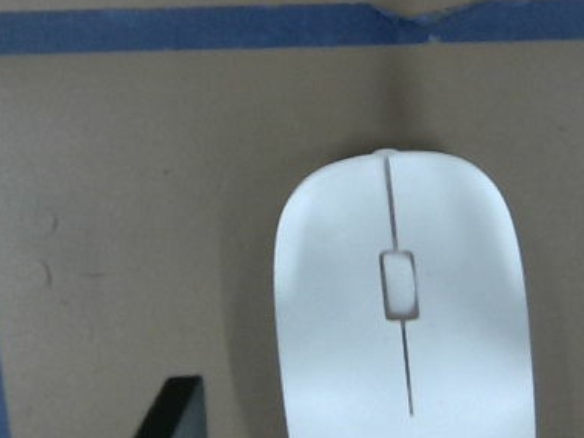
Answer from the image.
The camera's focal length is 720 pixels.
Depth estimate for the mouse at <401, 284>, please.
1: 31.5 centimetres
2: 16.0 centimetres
2
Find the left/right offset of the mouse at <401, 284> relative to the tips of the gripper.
Left: 0.4 centimetres.
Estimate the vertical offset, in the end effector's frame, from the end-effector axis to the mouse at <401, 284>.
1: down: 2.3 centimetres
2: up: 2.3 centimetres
2
